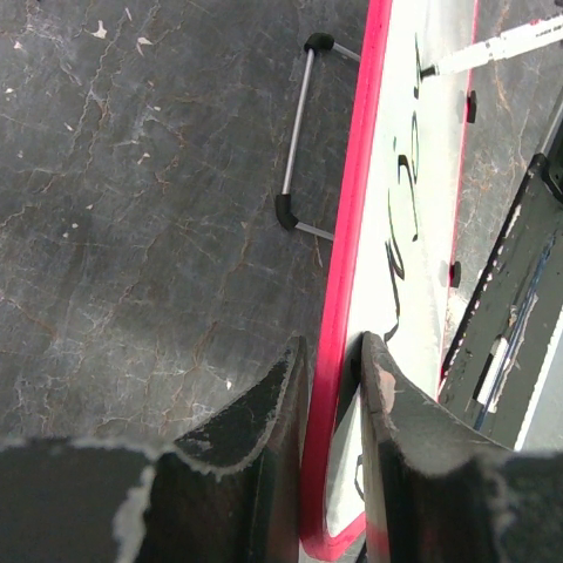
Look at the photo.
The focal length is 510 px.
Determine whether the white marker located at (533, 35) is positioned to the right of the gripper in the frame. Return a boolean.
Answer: true
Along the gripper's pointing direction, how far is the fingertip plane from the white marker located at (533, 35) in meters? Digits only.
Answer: 0.12
